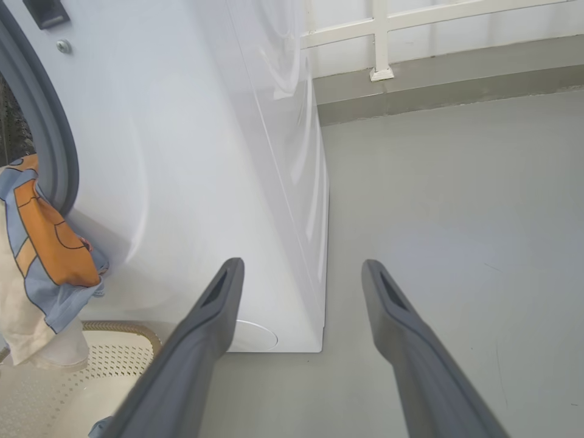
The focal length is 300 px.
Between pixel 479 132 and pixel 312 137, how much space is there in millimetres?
467

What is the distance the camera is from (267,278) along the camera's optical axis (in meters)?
0.296

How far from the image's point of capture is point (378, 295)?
8.8 cm

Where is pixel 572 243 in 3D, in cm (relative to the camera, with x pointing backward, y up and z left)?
(-44.5, -3.9, -44.0)

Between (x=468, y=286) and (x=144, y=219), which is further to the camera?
(x=468, y=286)

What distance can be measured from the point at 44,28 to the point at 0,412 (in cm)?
51.7

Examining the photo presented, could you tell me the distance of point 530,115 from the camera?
2.227 feet

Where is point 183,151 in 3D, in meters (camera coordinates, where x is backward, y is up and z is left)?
(-0.202, 0.046, 0.073)

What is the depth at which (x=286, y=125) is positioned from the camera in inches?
12.12

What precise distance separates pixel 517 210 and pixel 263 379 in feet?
1.684

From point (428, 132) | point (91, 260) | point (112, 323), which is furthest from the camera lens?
point (428, 132)

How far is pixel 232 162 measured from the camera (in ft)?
0.669

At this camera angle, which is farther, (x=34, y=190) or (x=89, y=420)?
(x=89, y=420)

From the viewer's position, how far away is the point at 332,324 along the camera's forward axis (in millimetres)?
460

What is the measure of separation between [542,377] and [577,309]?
4.49 inches

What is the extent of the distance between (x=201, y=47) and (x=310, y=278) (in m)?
0.282

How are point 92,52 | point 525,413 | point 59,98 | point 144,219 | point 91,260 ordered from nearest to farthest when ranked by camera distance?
point 92,52, point 59,98, point 144,219, point 91,260, point 525,413

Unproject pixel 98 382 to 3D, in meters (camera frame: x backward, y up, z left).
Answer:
(-0.495, -0.277, 0.327)

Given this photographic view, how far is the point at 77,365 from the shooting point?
310 millimetres

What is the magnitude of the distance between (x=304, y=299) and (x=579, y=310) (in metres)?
0.378

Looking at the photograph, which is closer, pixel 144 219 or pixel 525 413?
pixel 144 219

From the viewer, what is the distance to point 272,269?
286 millimetres

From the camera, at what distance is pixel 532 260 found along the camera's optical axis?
0.444 meters
